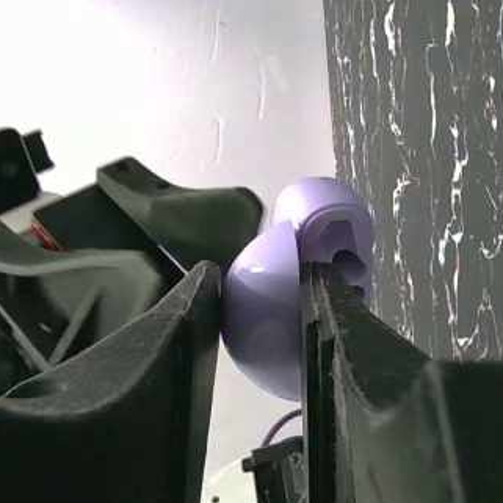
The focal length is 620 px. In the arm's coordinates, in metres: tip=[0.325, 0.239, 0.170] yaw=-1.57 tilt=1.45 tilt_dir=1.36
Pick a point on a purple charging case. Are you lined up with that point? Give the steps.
Purple charging case: at (320, 221)
Going straight down, the gripper lands at: (360, 264)
Offset right in the image ≈ -0.003 m
Offset up in the image ≈ 0.012 m
Image right, in the arm's axes = (cos(yaw), sin(yaw)) = (cos(-1.57), sin(-1.57)) = (0.001, -1.000)
Image up, in the arm's axes = (-sin(yaw), cos(yaw)) = (1.000, 0.001)
Move = offset right * image right + offset up * image up = -0.003 * (0.001, -1.000) + 0.012 * (1.000, 0.001) = (0.012, 0.003) m
New position = tip + move = (0.325, 0.239) + (0.012, 0.003) = (0.337, 0.242) m
Length of the move = sqrt(0.012^2 + 0.003^2) = 0.012 m
Lined up (within 0.02 m)? 0.012 < 0.02, so yes
